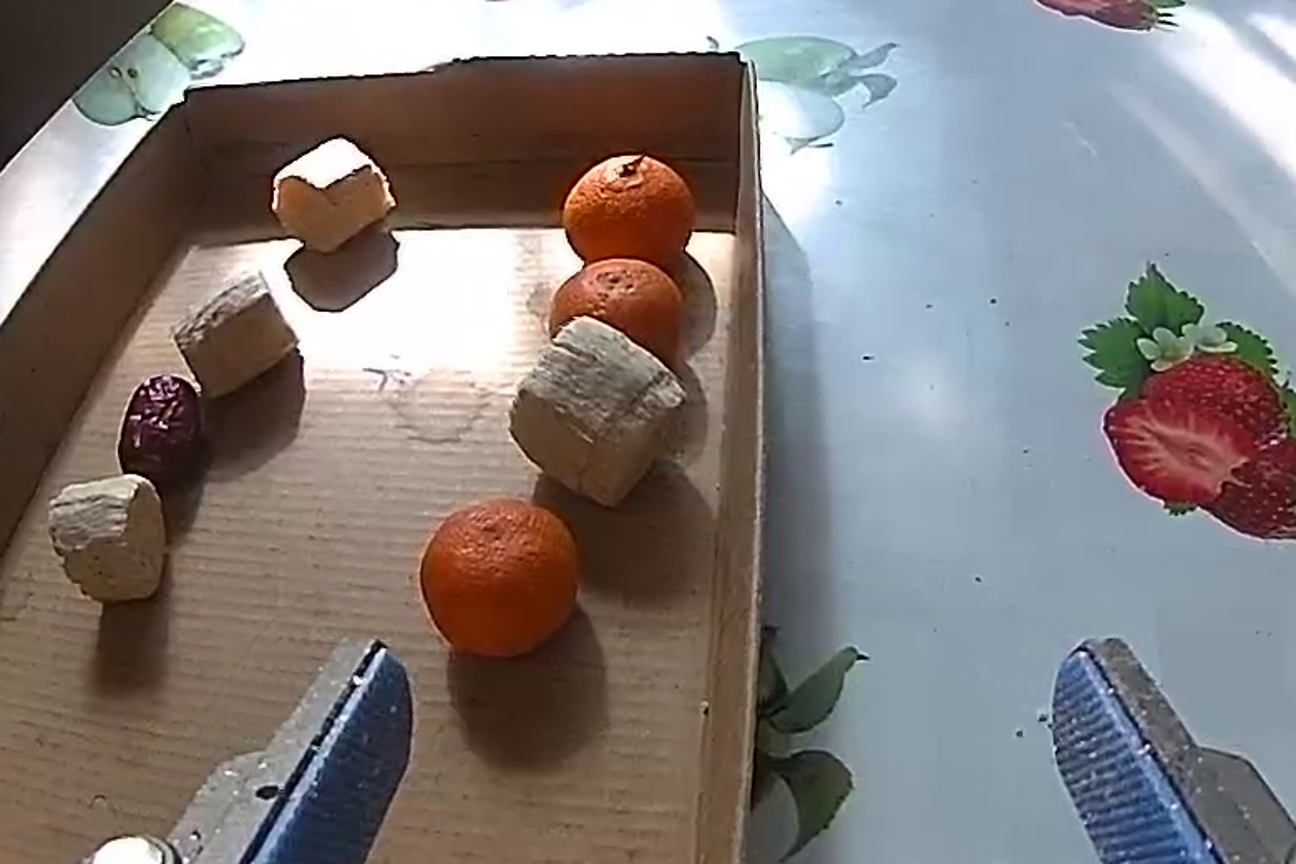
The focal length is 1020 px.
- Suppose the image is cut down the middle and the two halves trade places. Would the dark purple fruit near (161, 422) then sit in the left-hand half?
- No
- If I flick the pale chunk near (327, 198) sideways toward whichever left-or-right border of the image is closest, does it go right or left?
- Left
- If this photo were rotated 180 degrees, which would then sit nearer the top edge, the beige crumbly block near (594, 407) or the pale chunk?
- The beige crumbly block
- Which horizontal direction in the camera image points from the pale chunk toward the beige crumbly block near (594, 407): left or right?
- Right
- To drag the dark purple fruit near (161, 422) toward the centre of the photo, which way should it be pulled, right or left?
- Right
